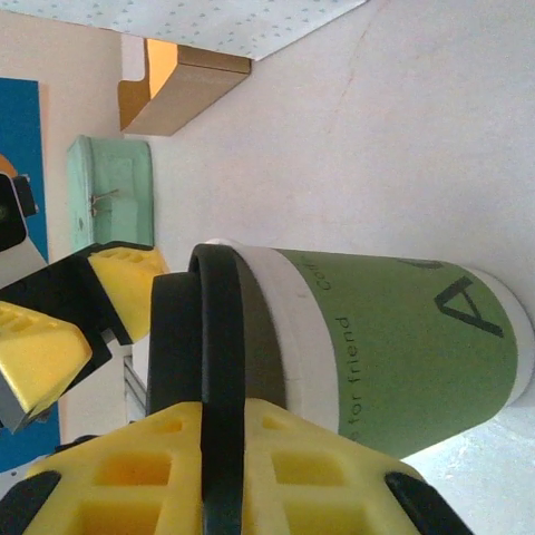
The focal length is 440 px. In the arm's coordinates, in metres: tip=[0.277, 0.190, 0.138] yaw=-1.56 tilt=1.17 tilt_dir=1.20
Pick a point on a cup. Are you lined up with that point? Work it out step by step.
Cup: at (398, 353)
Spot straight below the gripper: (336, 400)
Offset right in the image ~ -0.006 m, after correcting for the viewing angle (in raw pixels, the point is right of the landing spot)
Offset up in the image ~ 0.006 m
Image right, in the arm's axes = (cos(yaw), sin(yaw)) = (cos(-1.56), sin(-1.56)) = (0.011, -1.000)
Image up, in the arm's axes = (-sin(yaw), cos(yaw)) = (1.000, 0.011)
Move = offset right * image right + offset up * image up = -0.006 * (0.011, -1.000) + 0.006 * (1.000, 0.011) = (0.006, 0.006) m
New position = tip + move = (0.277, 0.190) + (0.006, 0.006) = (0.283, 0.196) m
Length of the move = sqrt(0.006**2 + 0.006**2) = 0.008 m
Lined up (within 0.02 m)? 0.008 < 0.02, so yes
